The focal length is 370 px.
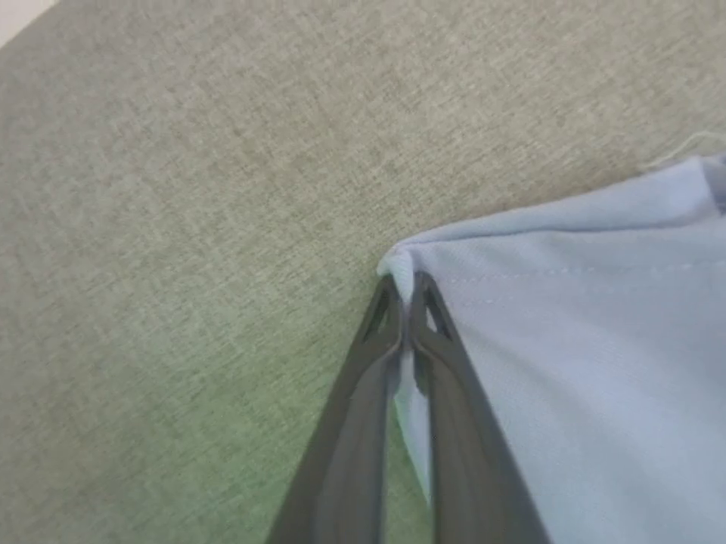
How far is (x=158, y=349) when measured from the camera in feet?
0.302

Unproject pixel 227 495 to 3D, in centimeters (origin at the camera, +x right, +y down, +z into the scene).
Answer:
(-3.3, 5.4, 9.2)

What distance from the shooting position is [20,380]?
93mm

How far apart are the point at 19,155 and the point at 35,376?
5.3cm

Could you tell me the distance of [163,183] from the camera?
0.315ft

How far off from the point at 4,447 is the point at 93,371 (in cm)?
2.9

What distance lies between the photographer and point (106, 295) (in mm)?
93

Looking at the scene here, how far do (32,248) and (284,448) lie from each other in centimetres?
7.6

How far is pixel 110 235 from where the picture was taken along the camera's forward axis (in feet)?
0.304

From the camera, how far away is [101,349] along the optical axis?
9.3 cm

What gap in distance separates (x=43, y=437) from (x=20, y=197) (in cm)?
5.8

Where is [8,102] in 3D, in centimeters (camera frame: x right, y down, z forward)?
(-8.3, -4.0, 8.7)

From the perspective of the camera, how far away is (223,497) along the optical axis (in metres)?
0.092

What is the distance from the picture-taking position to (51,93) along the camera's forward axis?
0.292 ft
